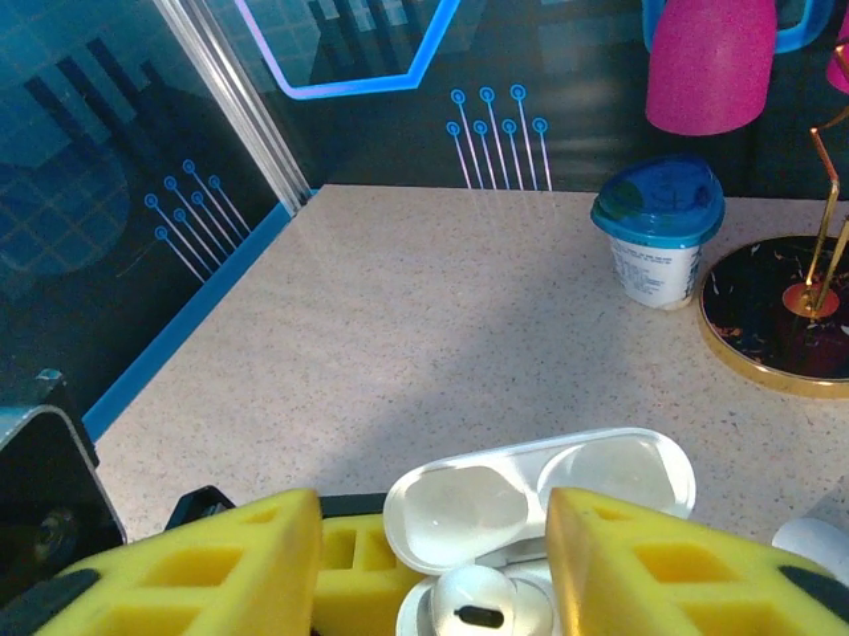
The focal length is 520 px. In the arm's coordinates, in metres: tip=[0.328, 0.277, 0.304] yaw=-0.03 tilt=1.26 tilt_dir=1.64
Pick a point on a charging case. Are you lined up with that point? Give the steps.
Charging case: pixel (531, 497)
Spot straight below the gripper: (452, 541)
Offset right in the picture: about 0.016 m
Offset up in the picture: about 0.005 m
Picture right, in the arm's axes = (cos(yaw), sin(yaw)) = (cos(-0.03), sin(-0.03)) = (1.000, -0.030)
Picture up, in the arm's axes = (-sin(yaw), cos(yaw)) = (0.030, 1.000)
Move = offset right * picture right + offset up * picture up = 0.016 * (1.000, -0.030) + 0.005 * (0.030, 1.000) = (0.016, 0.005) m
Goal = tip + move = (0.328, 0.277) + (0.016, 0.005) = (0.344, 0.282) m
Length of the move = sqrt(0.016^2 + 0.005^2) = 0.017 m
Lined up (within 0.02 m)? 0.017 < 0.02, so yes
